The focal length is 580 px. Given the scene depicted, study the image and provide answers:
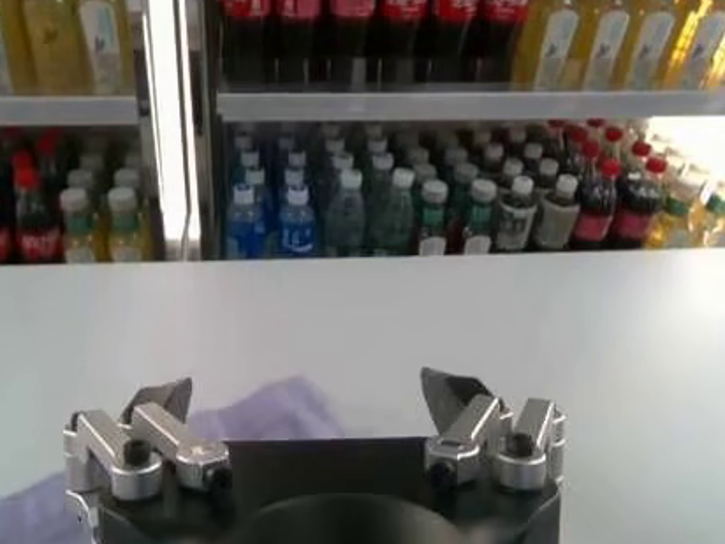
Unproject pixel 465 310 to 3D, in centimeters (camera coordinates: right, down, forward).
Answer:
(5.2, 2.0, 30.6)

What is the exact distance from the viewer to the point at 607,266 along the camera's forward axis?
0.356 m

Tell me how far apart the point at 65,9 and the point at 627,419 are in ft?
2.528

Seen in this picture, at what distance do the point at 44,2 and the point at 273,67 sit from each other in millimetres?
307

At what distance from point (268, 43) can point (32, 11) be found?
308 mm

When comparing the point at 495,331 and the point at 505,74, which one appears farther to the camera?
the point at 505,74

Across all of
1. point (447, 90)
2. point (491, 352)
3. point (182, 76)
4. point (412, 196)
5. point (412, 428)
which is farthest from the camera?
point (412, 196)

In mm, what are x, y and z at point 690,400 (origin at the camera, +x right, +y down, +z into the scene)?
(142, 56, 271)

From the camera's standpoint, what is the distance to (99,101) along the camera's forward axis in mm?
725

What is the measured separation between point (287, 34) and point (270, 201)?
270 mm

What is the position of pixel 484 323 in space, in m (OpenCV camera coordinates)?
(0.060, 0.025, 0.299)

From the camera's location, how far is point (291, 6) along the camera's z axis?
74.7 cm

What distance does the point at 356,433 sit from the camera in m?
0.232

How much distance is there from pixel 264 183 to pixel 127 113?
266 millimetres

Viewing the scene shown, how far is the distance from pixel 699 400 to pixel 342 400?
0.158 meters

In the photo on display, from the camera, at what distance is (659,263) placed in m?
0.366

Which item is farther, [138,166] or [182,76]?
[138,166]

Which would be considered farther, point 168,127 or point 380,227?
point 380,227

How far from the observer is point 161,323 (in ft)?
0.885

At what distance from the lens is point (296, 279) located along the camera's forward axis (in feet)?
1.021

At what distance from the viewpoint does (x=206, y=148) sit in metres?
0.759

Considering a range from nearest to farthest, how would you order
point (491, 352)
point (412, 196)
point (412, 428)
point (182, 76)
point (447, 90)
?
point (412, 428), point (491, 352), point (182, 76), point (447, 90), point (412, 196)

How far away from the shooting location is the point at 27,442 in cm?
20.6
